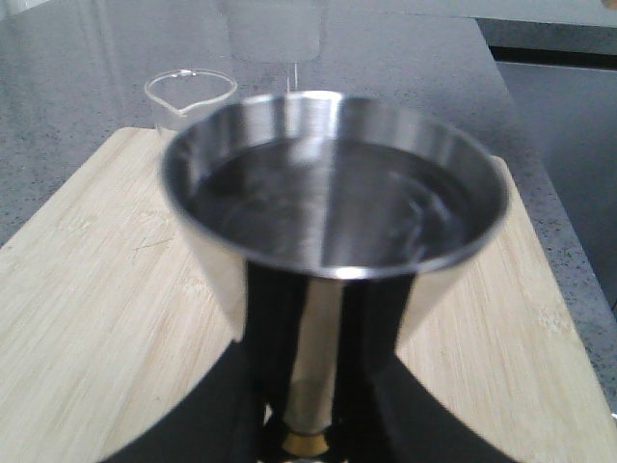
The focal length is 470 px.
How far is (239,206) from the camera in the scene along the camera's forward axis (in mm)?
92

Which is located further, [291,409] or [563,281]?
[563,281]

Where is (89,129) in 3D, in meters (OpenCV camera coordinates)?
(-0.176, -0.066, 0.382)

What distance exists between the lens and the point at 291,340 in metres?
0.060

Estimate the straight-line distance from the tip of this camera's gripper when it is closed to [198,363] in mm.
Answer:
90

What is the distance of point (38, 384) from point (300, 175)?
0.147 m

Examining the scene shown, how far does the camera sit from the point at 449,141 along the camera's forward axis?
0.092 metres

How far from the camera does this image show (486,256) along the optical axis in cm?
24.9

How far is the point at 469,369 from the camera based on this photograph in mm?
193

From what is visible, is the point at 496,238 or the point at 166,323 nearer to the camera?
the point at 166,323

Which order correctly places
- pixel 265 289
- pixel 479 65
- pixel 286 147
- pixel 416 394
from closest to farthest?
1. pixel 265 289
2. pixel 416 394
3. pixel 286 147
4. pixel 479 65

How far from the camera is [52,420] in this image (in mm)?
170

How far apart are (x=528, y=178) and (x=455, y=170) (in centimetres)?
28.7

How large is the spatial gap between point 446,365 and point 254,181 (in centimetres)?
13.7

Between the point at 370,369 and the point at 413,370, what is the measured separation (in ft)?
0.434

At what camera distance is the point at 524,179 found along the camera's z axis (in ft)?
1.129

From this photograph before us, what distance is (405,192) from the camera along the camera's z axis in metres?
0.098

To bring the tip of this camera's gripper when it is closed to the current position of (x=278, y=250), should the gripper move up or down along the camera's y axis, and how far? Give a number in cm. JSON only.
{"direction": "up", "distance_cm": 2.5}

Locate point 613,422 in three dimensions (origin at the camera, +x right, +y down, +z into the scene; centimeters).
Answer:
(11.3, 7.8, 17.7)

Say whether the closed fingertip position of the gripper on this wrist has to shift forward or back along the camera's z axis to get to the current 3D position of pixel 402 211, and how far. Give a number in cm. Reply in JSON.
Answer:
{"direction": "back", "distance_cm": 1.8}

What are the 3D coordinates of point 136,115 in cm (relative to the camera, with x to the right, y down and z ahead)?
(-14.7, -8.3, 40.7)

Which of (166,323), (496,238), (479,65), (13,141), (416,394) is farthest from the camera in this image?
(479,65)

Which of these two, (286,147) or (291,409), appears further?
(286,147)

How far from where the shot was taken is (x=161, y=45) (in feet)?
1.819

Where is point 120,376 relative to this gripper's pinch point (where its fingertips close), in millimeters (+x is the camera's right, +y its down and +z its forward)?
(-72, 30, 69)

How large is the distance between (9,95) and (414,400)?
1.555 ft

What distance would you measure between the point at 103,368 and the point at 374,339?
16.1cm
